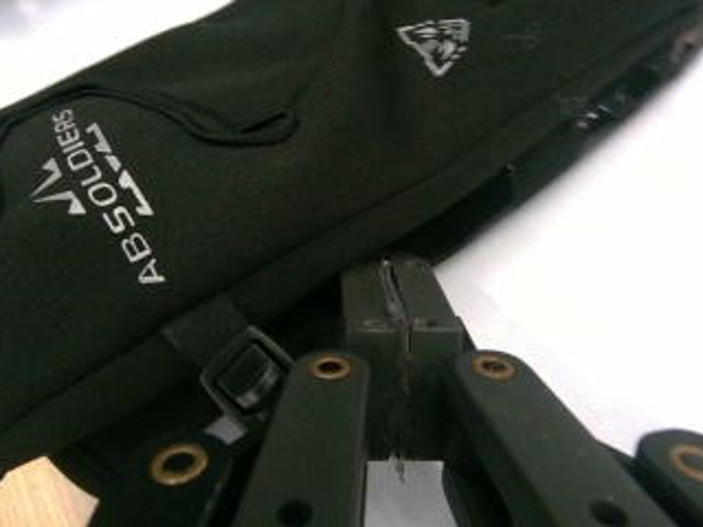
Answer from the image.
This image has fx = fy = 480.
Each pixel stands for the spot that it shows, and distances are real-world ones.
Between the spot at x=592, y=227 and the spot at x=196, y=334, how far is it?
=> Roughly 10.8 centimeters
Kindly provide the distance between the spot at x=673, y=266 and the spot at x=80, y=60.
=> Roughly 21.1 centimeters
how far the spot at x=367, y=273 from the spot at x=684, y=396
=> Roughly 8.2 centimeters
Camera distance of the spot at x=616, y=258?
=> Roughly 12.8 centimeters
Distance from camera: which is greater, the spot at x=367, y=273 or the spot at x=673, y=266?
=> The spot at x=673, y=266
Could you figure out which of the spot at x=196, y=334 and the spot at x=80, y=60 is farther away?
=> The spot at x=80, y=60
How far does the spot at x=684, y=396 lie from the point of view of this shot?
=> Roughly 11.3 centimeters
